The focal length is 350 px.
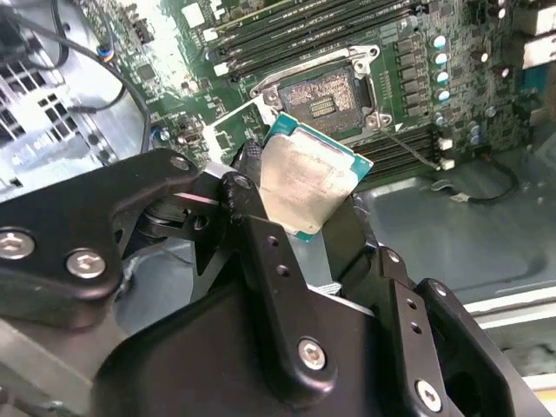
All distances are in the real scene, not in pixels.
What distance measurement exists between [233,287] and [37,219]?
0.04 meters

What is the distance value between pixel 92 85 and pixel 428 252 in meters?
0.30

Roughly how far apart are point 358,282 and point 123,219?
76 millimetres

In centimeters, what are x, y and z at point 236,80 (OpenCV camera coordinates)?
(-3.0, -9.6, 26.1)

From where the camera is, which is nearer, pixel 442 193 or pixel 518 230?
pixel 518 230

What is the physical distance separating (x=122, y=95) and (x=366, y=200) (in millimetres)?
232

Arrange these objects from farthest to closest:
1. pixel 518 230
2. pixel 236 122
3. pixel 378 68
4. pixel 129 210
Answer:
1. pixel 236 122
2. pixel 378 68
3. pixel 518 230
4. pixel 129 210

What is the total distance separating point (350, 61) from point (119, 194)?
226 mm

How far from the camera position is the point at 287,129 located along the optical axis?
13.5 centimetres

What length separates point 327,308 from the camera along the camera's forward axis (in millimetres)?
85

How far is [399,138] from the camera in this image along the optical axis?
0.29 meters

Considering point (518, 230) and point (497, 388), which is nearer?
point (497, 388)

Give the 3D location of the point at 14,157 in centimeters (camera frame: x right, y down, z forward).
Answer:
(-17.8, -3.4, 23.2)

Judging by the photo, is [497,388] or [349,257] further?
[349,257]

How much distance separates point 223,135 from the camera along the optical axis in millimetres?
296

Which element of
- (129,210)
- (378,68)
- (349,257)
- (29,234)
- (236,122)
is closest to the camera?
(29,234)

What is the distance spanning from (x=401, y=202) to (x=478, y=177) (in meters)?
0.07

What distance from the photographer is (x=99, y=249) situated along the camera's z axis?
0.211 feet

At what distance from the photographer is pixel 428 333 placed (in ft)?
0.28

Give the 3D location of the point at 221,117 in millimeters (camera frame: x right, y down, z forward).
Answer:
(-46, -74, 287)

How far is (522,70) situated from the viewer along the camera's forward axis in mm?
257

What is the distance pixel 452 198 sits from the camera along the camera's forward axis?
0.28 metres

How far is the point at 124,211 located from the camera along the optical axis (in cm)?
8.0
